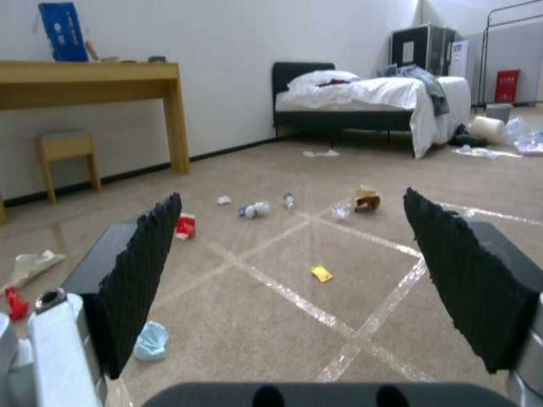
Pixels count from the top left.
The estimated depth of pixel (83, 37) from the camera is two hundred thirty centimetres.
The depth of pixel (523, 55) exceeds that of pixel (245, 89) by one hundred fifty-nine centimetres.
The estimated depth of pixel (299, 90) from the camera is three hundred sixty centimetres.
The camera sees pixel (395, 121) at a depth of two hundred sixty-eight centimetres.
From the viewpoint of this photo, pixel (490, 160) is two hundred thirty-two centimetres away.
